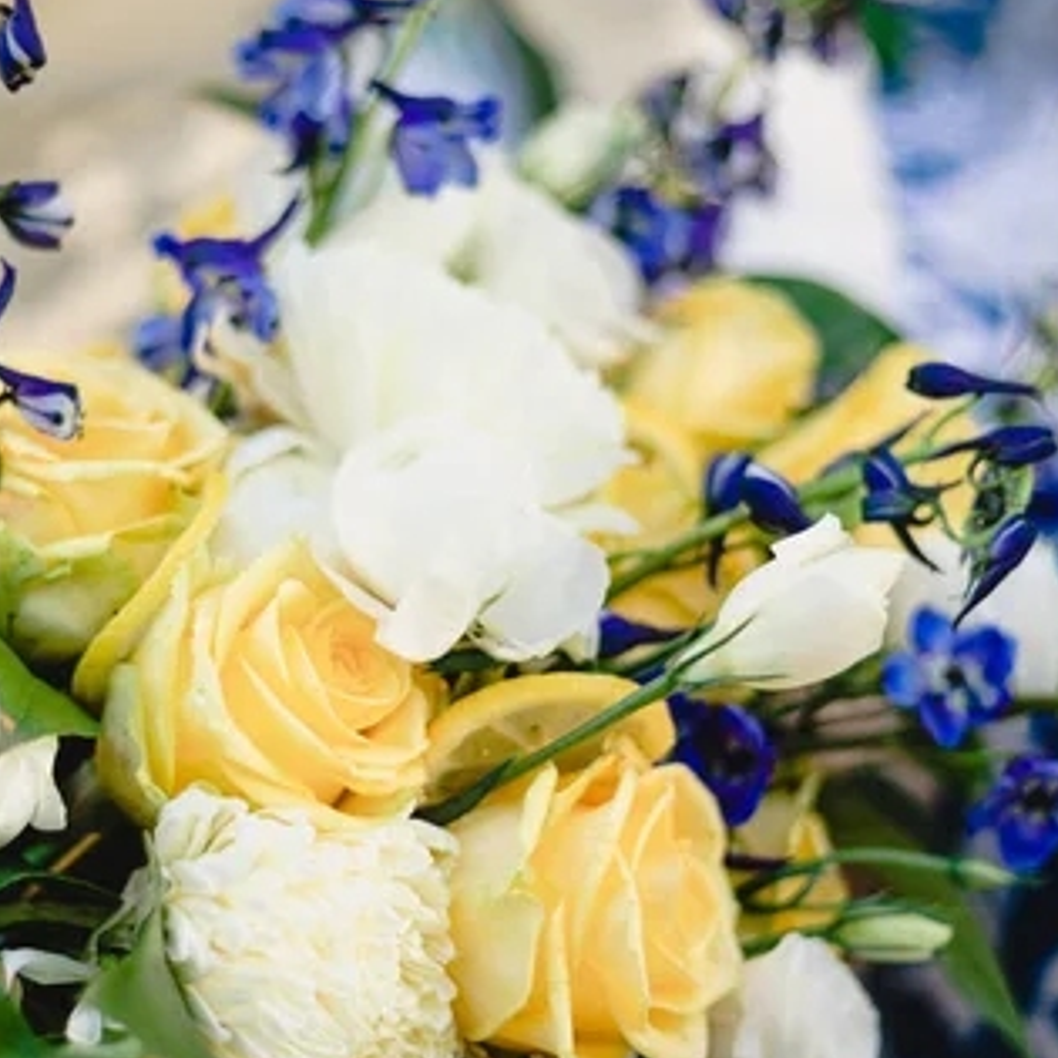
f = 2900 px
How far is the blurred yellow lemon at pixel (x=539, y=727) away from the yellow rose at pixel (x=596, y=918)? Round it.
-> 0.04 m
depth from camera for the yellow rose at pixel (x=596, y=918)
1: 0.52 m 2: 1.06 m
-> 1: 0.52 m
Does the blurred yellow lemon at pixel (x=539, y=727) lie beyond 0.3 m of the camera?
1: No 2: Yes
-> 2: Yes
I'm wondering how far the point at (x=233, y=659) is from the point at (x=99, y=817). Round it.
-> 0.05 m
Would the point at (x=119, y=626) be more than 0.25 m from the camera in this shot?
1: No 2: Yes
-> 2: Yes
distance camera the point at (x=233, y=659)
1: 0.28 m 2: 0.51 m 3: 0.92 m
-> 2: 0.51 m
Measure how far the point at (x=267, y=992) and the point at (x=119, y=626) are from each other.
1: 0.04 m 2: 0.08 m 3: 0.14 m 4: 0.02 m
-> 2: 0.08 m
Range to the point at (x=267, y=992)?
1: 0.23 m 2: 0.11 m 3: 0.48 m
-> 3: 0.48 m
